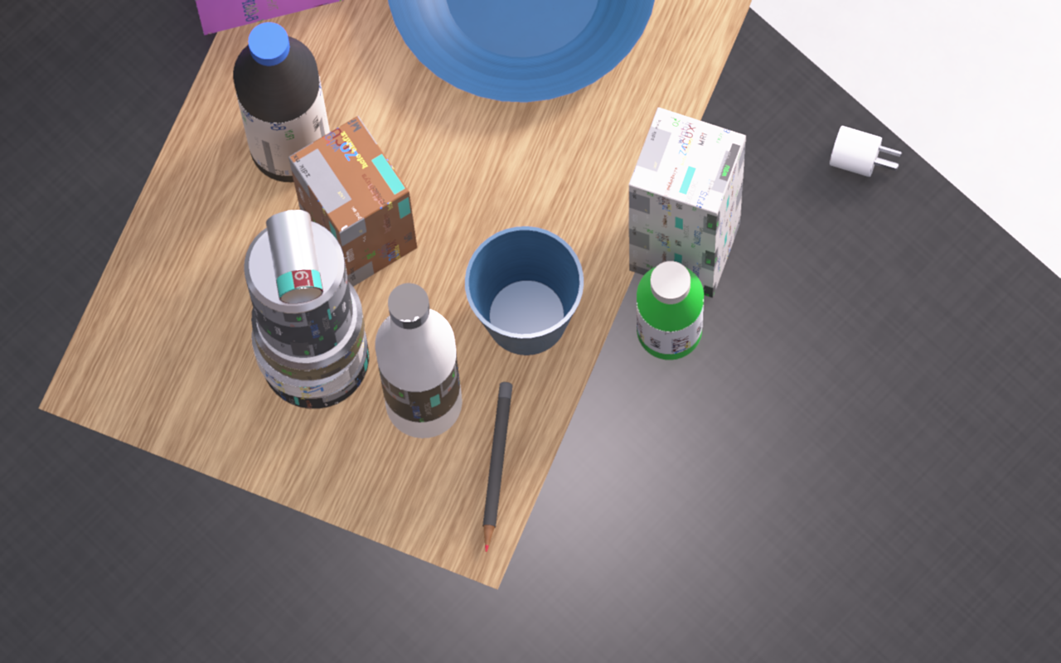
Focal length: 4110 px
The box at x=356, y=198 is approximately 0.07 m in width.
